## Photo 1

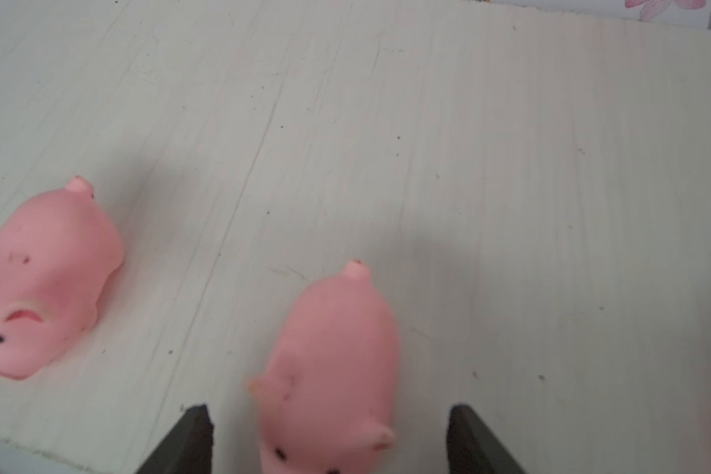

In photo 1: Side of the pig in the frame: left.
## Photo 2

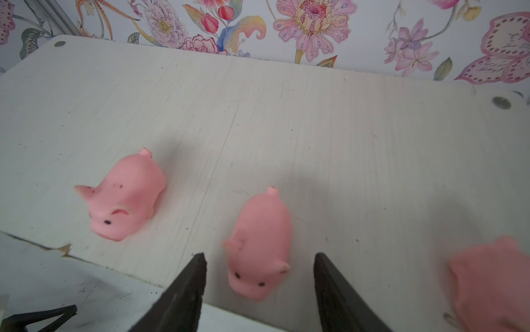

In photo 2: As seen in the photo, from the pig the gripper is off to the right.
